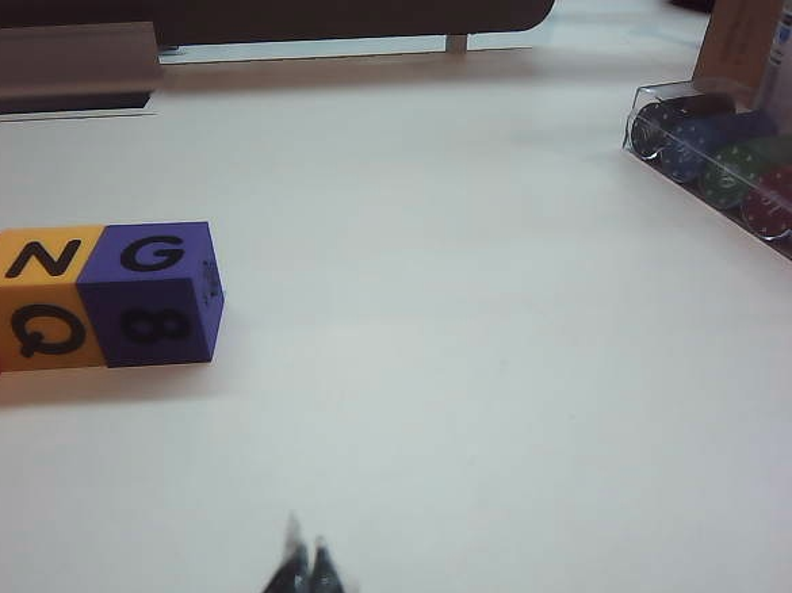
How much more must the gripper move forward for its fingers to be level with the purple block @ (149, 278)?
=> Approximately 177mm.
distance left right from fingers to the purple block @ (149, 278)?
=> Left by 90mm.
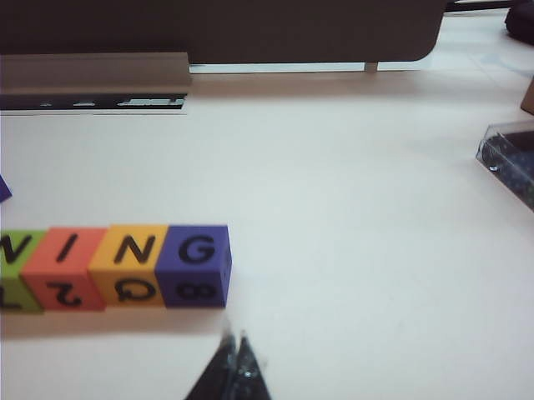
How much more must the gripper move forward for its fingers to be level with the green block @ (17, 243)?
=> Approximately 178mm.
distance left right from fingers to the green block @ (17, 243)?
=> Left by 201mm.
